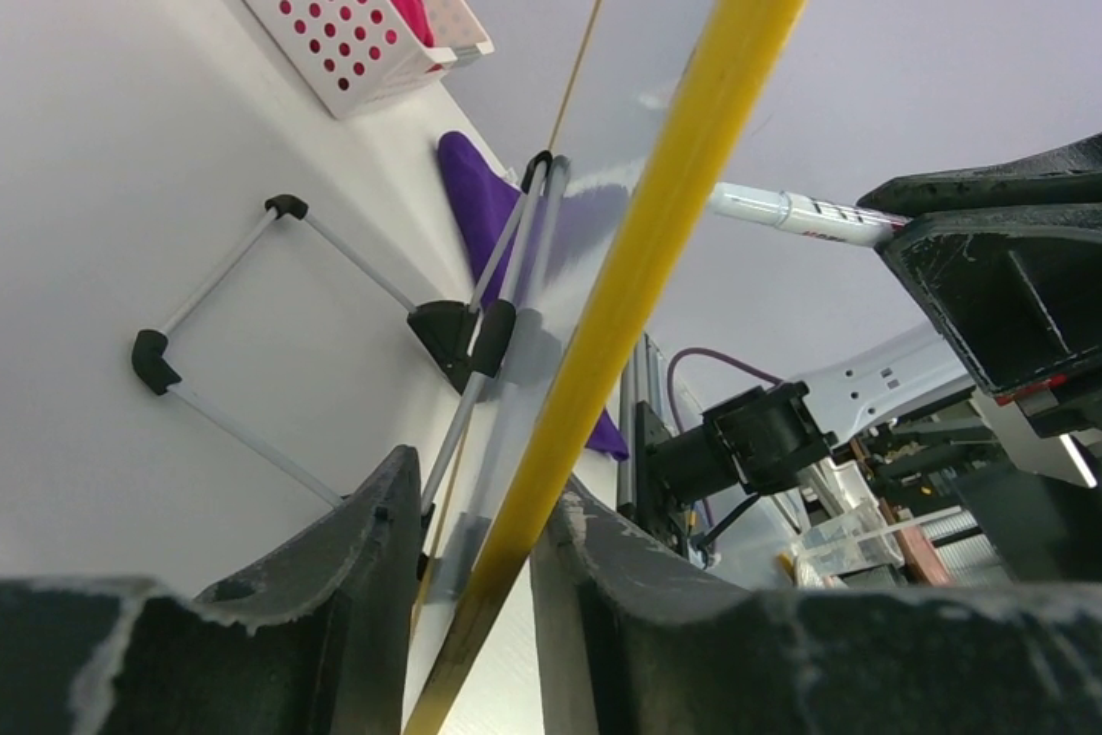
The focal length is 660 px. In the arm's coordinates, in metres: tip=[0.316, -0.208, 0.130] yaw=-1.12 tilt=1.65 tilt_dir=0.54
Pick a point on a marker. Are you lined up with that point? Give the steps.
Marker: pixel (801, 215)
Spot straight below the gripper: (185, 625)
Offset right in the picture ≈ 0.040 m
Offset up in the picture ≈ 0.056 m
Picture right, in the arm's axes = (cos(yaw), sin(yaw)) = (cos(-1.12), sin(-1.12)) = (0.436, -0.900)
Picture up, in the arm's axes = (-sin(yaw), cos(yaw)) = (0.900, 0.436)
Move = offset right × picture right + offset up × picture up = 0.040 × (0.436, -0.900) + 0.056 × (0.900, 0.436) = (0.068, -0.012) m
Target = tip + move = (0.316, -0.208) + (0.068, -0.012) = (0.384, -0.220) m
Distance to move = √(0.068² + (-0.012)²) = 0.069 m
Lined up (within 0.02 m)? 0.069 ≥ 0.02, so no
